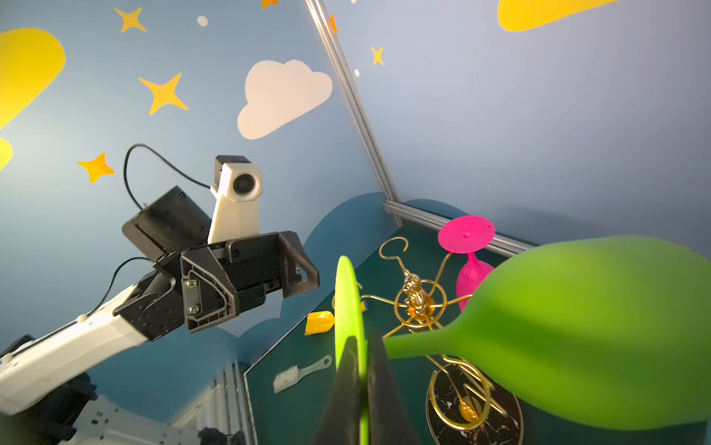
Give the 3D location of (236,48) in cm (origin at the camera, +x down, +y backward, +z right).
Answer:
(-37.8, -64.8, -31.8)

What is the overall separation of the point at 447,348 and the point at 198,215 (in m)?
0.286

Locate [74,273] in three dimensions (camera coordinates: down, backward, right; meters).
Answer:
(0.150, -0.572, -0.648)

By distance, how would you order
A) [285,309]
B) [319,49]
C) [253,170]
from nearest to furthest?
[253,170] → [319,49] → [285,309]

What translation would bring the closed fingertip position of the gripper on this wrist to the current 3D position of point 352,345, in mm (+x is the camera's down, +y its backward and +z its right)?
(-6, 10, -1)

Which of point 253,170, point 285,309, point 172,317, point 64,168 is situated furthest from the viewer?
point 285,309

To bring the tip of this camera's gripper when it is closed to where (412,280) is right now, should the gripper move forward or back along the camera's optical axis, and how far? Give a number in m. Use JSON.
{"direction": "forward", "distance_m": 0.212}

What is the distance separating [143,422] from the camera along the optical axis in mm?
423

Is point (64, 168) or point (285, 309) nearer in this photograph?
point (64, 168)

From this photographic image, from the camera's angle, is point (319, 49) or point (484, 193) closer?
point (484, 193)

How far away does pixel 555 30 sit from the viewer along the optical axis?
353mm

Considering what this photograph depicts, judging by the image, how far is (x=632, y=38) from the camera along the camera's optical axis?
304 millimetres

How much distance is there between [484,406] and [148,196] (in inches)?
32.74

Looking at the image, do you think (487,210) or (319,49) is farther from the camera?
(319,49)

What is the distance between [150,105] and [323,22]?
49.4 centimetres

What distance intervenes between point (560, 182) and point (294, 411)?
2.420ft

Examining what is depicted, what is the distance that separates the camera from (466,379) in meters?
0.472

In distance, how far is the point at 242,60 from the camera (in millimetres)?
660

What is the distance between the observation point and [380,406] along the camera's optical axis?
0.062 meters

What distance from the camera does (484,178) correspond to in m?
0.597

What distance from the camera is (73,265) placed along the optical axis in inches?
22.38

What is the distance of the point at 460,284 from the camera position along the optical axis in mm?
402

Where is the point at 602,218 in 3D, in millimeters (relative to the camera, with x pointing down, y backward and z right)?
(26, -444, 434)

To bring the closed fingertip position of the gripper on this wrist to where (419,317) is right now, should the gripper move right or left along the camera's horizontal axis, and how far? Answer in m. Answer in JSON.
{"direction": "right", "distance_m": 0.077}

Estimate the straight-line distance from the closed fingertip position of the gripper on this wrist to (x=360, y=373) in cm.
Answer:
2.2

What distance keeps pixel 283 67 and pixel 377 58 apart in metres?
0.272

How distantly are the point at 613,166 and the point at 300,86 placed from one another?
72.9 cm
